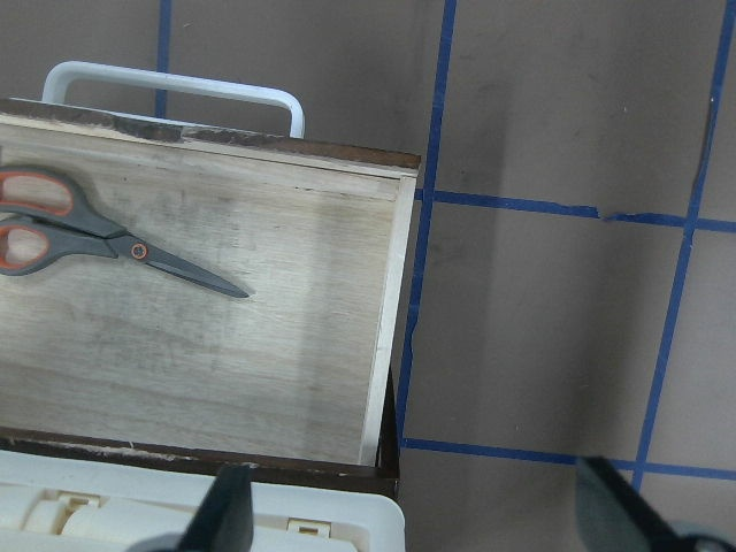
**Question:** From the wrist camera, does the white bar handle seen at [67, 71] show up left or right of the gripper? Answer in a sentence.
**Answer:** To line up with the white bar handle seen at [67, 71], the gripper must shift left.

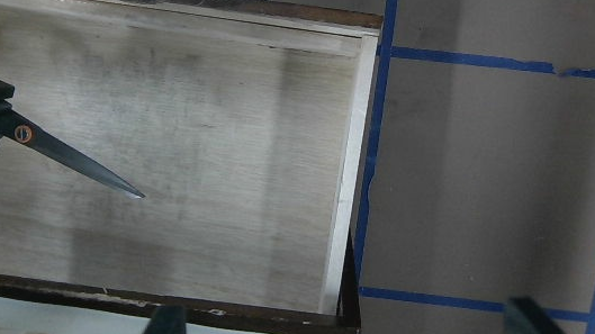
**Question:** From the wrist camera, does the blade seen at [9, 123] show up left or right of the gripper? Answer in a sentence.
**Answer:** To line up with the blade seen at [9, 123], the gripper must shift left.

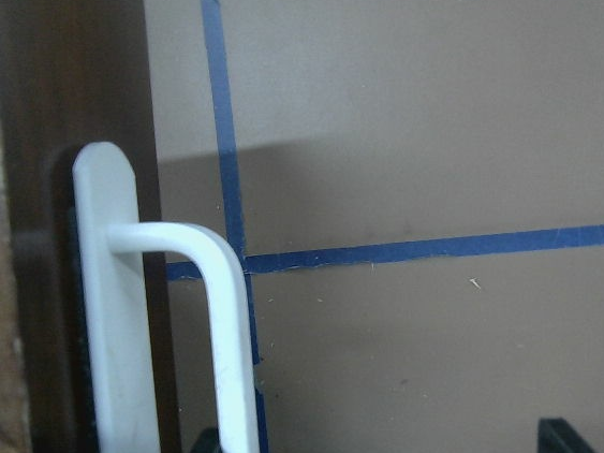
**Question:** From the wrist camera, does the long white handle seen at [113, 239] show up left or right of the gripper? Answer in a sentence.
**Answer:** To line up with the long white handle seen at [113, 239], the gripper must shift left.

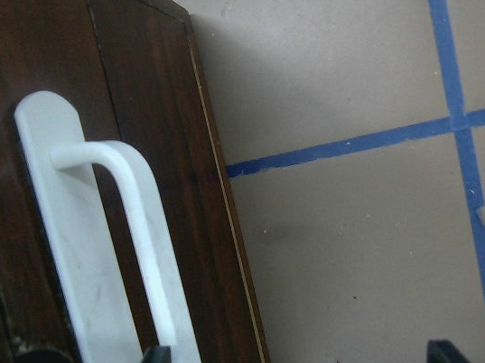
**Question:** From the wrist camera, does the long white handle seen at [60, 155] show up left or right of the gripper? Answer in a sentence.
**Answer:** To line up with the long white handle seen at [60, 155], the gripper must shift left.

